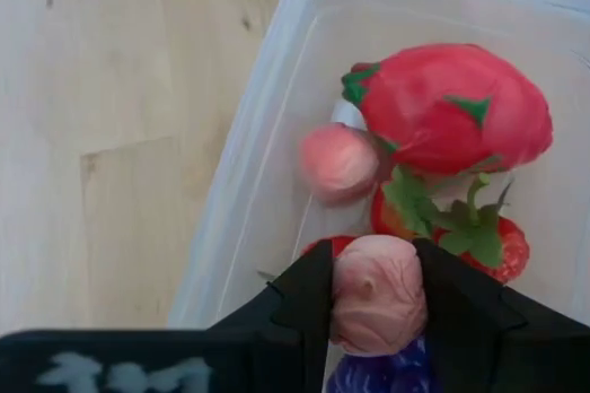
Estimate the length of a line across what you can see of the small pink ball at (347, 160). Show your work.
True size ~ 2.8 cm
Opposite edges: (301, 168), (377, 156)
Apparent size = sqrt((377 - 301)**2 + (168 - 156)**2) = 77 px
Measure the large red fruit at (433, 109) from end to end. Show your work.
True size ~ 6.1 cm
Opposite edges: (363, 114), (546, 102)
Apparent size = sqrt((546 - 363)**2 + (114 - 102)**2) = 183 px
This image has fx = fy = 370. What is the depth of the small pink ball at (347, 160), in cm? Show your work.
Distance from the camera = focal length * true size / apparent size = 370 * 2.8 / 77 = 13.5 cm
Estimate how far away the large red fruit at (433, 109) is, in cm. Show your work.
Distance from the camera = focal length * true size / apparent size = 370 * 6.1 / 183 = 12.3 cm
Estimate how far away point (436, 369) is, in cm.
8.5
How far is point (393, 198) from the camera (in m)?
0.125
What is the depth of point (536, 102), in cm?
12.0
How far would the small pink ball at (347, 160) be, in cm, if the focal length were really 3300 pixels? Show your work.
Distance from the camera = focal length * true size / apparent size = 3300 * 2.8 / 77 = 120.0 cm
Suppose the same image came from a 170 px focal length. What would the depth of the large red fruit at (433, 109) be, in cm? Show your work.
Distance from the camera = focal length * true size / apparent size = 170 * 6.1 / 183 = 5.7 cm
